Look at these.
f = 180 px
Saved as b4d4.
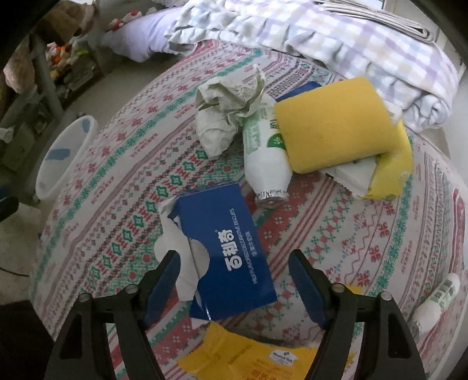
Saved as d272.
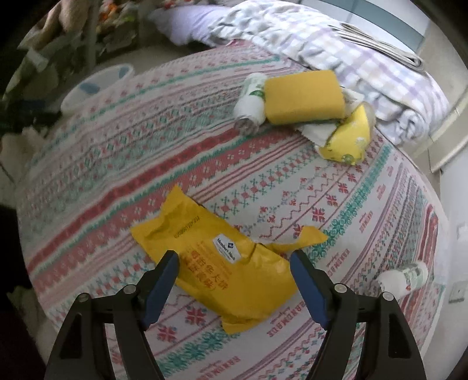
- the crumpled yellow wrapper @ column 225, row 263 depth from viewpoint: 4.7 in
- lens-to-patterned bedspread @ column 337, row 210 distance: 6.6 in
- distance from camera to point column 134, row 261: 4.8 in
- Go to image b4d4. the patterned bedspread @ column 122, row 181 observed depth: 6.4 in
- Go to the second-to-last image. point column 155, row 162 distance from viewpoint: 6.6 in
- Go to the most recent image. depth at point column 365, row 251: 6.0 in
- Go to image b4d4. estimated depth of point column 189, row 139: 7.0 in
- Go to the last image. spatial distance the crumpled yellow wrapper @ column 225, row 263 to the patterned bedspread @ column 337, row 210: 5.0 in
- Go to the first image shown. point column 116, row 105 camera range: 27.6 in
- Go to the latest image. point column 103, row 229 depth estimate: 4.9 in
